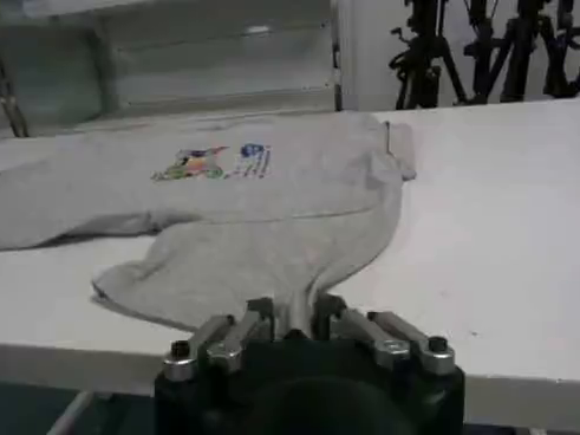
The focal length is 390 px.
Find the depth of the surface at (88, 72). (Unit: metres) about 1.392 m
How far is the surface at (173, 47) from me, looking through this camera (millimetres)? about 1422 mm
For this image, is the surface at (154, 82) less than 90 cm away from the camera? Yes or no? no
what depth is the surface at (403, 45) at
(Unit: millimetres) about 1378 mm
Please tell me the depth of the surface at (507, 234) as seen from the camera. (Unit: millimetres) about 280 mm
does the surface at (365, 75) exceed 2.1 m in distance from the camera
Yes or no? no
